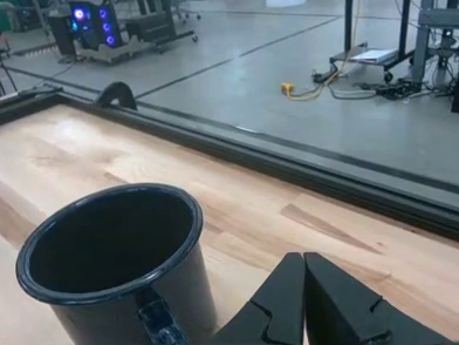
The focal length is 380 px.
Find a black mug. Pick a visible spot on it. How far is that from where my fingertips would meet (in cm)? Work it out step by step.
Where the fingertips would meet: pixel (301, 264), depth: about 10.9 cm
Black mug: pixel (111, 261), depth: about 26.5 cm
Ahead = object depth - fingertip depth = 26.5 - 10.9 = 15.6 cm
Right of the fingertips: about -11.8 cm
Down from the fingertips: about 2.4 cm
Straight-line distance = sqrt(ahead^2 + right^2 + down^2) = sqrt(15.6^2 + (-11.8)^2 + 2.4^2) = 19.7 cm
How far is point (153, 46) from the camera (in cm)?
467.3
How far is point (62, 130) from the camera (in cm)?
58.9
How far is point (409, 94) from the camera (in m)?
2.88
